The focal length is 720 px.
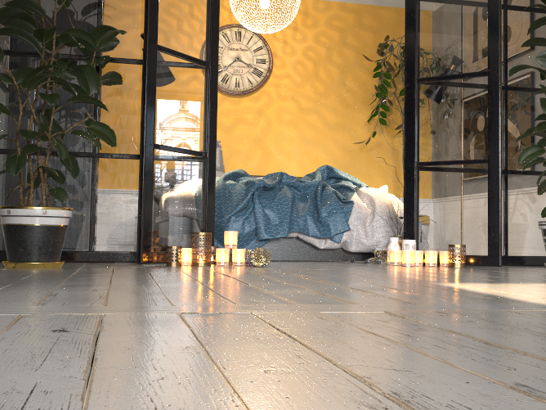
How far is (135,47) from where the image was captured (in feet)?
14.5

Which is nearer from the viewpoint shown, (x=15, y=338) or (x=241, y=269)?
(x=15, y=338)

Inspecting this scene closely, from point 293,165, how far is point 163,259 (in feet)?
11.3

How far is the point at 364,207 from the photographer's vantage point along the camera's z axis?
514 centimetres

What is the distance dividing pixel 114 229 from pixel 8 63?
1143 mm

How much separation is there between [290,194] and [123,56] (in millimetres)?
1509

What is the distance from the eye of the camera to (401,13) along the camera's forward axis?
7629 millimetres

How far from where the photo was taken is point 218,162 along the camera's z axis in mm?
6245

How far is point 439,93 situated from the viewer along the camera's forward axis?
15.2 feet

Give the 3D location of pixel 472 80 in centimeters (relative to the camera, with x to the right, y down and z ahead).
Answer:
(127, -79, 452)

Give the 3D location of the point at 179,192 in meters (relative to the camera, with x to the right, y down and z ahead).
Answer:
(-0.54, -0.07, 4.19)

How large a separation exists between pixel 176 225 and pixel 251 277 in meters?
1.27

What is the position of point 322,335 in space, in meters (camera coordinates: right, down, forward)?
(0.09, 0.22, 1.25)

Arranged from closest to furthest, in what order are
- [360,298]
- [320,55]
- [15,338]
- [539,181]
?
[15,338] → [360,298] → [539,181] → [320,55]

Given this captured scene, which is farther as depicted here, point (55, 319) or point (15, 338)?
point (55, 319)

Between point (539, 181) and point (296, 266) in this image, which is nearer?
point (296, 266)

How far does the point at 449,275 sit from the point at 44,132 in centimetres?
213

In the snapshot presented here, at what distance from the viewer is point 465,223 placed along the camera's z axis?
451 centimetres

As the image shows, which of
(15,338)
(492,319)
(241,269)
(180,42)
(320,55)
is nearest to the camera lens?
(15,338)

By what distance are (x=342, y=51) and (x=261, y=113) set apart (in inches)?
42.9

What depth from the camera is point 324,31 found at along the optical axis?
24.4 ft

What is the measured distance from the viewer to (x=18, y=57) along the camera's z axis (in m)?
4.27

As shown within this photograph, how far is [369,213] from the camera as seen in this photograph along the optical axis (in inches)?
203
